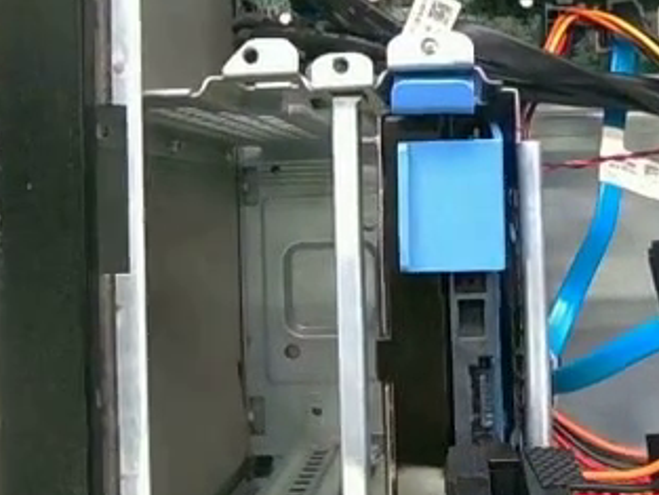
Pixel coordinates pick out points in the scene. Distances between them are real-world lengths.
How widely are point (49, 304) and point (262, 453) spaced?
18.6 cm

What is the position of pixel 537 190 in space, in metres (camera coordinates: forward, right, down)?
(0.173, 0.044, -0.012)

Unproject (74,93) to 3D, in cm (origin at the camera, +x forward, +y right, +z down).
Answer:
(15.9, -4.6, -2.8)

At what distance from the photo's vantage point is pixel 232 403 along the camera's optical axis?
30.8cm

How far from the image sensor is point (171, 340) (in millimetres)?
243

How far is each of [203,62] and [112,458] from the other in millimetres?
136

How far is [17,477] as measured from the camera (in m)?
0.164

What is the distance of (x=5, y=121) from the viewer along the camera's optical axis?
0.527ft

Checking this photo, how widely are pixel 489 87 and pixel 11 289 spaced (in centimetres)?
9.8

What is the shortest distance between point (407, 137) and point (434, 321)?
38 mm

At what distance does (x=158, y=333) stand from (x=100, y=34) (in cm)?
9.5

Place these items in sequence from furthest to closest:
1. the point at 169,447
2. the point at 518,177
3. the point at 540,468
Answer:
the point at 169,447
the point at 518,177
the point at 540,468

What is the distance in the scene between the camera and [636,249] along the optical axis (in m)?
0.311

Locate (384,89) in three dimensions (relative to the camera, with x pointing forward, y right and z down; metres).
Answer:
(0.169, 0.011, -0.032)

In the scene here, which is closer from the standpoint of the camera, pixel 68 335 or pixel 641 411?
pixel 68 335

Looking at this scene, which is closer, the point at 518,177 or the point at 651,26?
the point at 518,177

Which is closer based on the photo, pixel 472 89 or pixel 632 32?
pixel 472 89

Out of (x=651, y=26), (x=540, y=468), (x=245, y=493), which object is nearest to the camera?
(x=540, y=468)

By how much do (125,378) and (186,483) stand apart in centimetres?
9.1

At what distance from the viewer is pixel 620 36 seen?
0.255 metres

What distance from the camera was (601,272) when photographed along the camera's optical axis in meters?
0.313

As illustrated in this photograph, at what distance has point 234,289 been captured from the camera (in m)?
0.320

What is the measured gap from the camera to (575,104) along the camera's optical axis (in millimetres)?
243
